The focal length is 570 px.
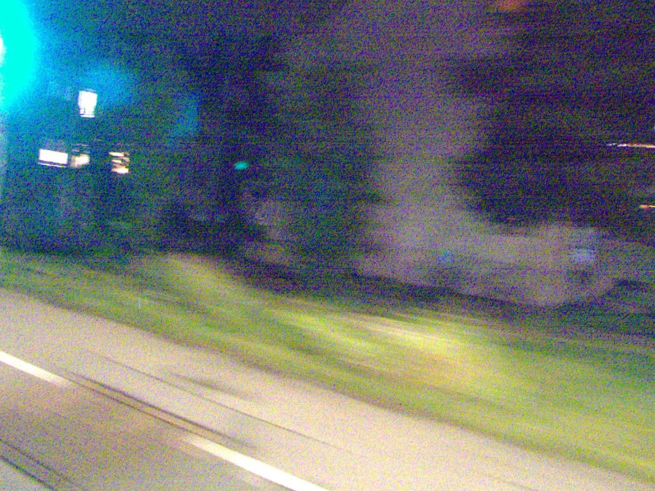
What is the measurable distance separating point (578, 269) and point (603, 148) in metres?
10.8

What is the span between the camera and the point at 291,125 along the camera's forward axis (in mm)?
9914

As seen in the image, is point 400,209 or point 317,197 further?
point 400,209

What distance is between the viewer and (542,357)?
6807 millimetres

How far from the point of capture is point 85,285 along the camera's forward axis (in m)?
7.82

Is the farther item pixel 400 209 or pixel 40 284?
pixel 400 209

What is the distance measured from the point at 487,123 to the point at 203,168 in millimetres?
31996

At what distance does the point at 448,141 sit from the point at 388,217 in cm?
290

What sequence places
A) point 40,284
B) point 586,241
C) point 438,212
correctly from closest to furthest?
point 40,284 → point 438,212 → point 586,241

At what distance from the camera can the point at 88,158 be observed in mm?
28911

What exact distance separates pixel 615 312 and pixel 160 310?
14.0 m

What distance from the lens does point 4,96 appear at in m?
8.93

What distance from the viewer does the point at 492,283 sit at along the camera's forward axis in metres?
16.0

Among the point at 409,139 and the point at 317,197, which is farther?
the point at 409,139

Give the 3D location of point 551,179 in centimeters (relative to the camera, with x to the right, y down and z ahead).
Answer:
(337, -96, 830)

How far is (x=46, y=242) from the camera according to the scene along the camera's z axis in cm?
1458

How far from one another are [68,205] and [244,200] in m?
24.0

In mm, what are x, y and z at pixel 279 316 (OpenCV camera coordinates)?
(-572, 832, 6930)

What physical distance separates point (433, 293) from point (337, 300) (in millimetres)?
5450

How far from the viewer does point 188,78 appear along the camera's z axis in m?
10.9

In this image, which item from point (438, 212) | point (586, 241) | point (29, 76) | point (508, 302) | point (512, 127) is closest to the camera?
point (512, 127)

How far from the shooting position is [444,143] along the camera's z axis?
55.4 feet

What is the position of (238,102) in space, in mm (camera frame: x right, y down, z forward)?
(-6283, -9833, 40557)
